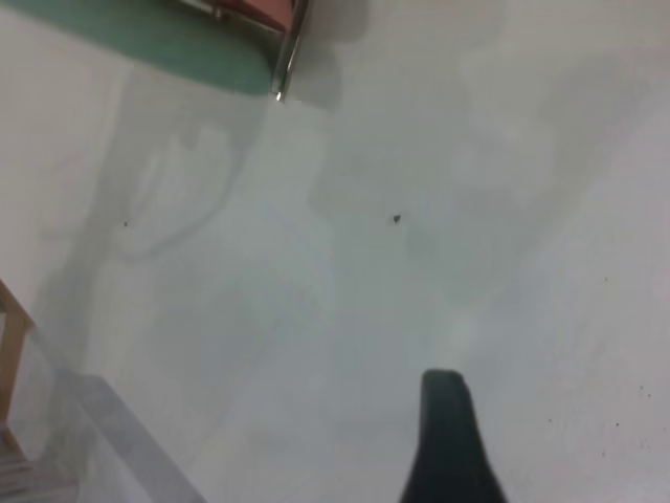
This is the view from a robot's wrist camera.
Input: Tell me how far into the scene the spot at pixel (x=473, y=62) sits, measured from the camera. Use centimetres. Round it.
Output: 31 cm
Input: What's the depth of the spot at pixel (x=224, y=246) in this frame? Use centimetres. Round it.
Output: 45 cm
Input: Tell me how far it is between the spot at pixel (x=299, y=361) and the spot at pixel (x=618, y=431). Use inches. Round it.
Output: 7 in
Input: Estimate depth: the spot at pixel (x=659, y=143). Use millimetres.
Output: 255 mm
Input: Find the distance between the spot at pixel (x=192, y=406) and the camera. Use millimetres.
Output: 469 mm
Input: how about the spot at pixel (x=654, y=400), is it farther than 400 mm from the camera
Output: No
